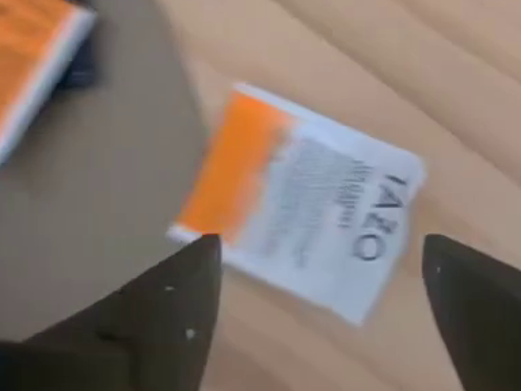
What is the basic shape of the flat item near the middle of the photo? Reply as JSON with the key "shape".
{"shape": "rectangle"}
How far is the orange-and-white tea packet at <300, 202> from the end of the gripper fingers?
59 mm.
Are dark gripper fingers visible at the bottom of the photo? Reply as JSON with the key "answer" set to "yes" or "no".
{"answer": "yes"}
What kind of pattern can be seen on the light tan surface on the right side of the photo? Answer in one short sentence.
It has a wood-grain pattern of slanting streaks.
